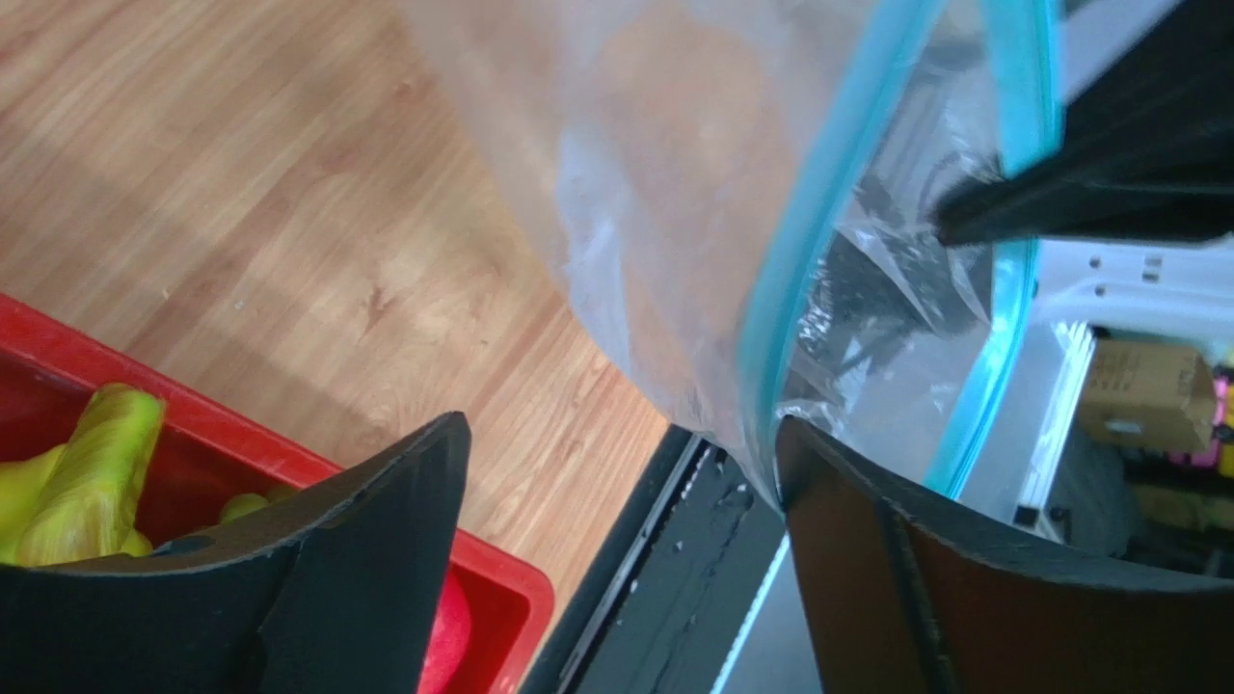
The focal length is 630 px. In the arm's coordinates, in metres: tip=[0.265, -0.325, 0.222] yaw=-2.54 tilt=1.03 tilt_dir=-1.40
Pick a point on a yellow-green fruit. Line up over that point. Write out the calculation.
Yellow-green fruit: pixel (23, 475)
Spot straight below the gripper: (392, 391)
Offset right in the image ≈ -0.128 m
Offset up in the image ≈ -0.020 m
Image right, in the arm's axes = (cos(yaw), sin(yaw)) = (cos(-2.54), sin(-2.54)) = (-0.824, -0.566)
Image up, in the arm's axes = (-sin(yaw), cos(yaw)) = (0.566, -0.824)
Move = offset right × image right + offset up × image up = -0.128 × (-0.824, -0.566) + (-0.020) × (0.566, -0.824) = (0.094, 0.089) m
Target = tip + move = (0.265, -0.325) + (0.094, 0.089) = (0.359, -0.236) m
Length of the move = √(0.094² + 0.089²) = 0.129 m
Lined up before moving (within 0.02 m)? 0.129 ≥ 0.02, so no
